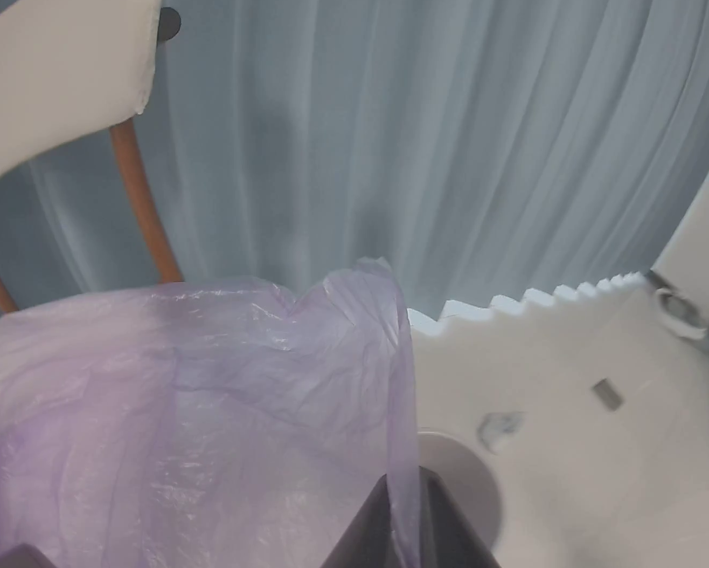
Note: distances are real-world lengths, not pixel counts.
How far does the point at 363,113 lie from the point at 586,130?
61.5 centimetres

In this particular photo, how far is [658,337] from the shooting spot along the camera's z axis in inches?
36.19

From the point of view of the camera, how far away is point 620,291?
1211 millimetres

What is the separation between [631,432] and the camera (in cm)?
55.0

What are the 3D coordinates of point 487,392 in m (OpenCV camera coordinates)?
(0.377, 0.308, 0.702)

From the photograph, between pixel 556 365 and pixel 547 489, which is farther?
pixel 556 365

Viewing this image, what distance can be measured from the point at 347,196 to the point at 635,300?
177.6 cm

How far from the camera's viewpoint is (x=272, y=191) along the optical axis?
1.612 feet

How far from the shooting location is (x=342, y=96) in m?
0.44

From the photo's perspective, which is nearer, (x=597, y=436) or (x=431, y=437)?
(x=431, y=437)

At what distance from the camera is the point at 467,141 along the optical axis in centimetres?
56.3

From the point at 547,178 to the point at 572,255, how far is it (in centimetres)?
54.5

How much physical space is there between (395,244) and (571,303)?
1.05 metres

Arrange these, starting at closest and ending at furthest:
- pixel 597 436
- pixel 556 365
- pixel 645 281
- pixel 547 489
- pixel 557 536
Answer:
pixel 557 536
pixel 547 489
pixel 597 436
pixel 556 365
pixel 645 281

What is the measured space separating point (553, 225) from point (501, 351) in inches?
18.36

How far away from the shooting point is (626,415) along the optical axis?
1.982ft

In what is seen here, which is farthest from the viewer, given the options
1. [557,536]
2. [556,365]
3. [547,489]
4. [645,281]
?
[645,281]

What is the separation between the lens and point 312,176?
0.48 metres

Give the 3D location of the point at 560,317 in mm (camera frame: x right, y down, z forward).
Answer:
(875, 119, 990)

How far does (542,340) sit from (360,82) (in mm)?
983

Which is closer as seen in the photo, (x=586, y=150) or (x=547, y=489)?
(x=547, y=489)

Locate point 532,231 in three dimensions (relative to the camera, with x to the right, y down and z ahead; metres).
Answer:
(0.556, -0.186, 0.782)

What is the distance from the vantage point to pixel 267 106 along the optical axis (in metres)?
0.40
